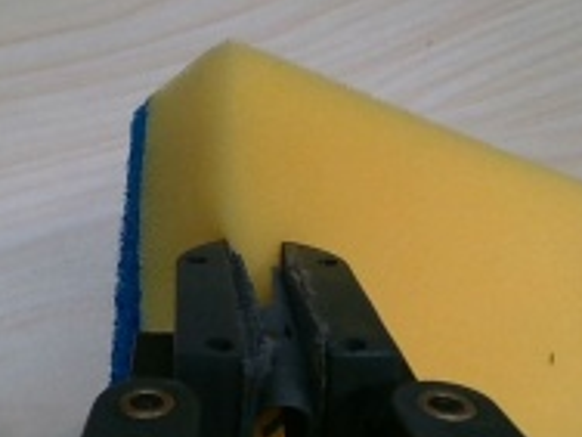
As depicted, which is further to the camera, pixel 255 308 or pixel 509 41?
pixel 509 41

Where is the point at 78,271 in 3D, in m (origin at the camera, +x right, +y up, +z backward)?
(-0.068, -0.017, -0.207)

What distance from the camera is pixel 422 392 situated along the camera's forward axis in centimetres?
7.6

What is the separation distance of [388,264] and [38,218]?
124mm

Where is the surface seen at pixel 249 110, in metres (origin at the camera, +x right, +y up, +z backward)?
(-0.008, 0.020, -0.130)

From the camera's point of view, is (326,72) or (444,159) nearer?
(444,159)

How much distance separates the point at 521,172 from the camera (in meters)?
0.185

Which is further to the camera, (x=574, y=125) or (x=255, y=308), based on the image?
(x=574, y=125)

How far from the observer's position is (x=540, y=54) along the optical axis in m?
0.293

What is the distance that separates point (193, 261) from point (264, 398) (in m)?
0.028

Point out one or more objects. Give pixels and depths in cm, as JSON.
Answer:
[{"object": "yellow sponge", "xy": [407, 268], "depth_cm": 14.7}]

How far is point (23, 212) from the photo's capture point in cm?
21.1

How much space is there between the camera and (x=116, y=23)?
25.1 cm

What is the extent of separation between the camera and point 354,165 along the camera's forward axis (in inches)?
5.76

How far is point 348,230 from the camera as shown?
0.137 metres

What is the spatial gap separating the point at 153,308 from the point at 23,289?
85 millimetres

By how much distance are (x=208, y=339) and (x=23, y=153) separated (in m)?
0.165

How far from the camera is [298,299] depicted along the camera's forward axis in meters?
0.095
